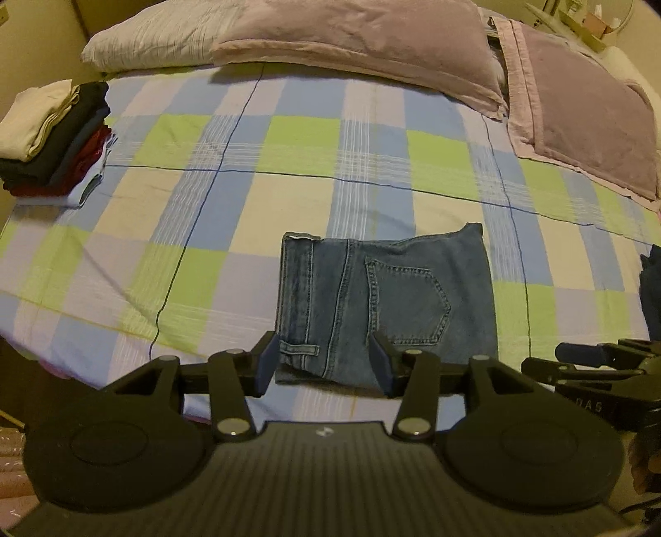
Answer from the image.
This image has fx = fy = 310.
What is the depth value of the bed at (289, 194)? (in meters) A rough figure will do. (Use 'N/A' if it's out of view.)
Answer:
0.52 m
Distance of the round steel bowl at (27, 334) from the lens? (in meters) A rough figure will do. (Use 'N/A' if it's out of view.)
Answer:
N/A
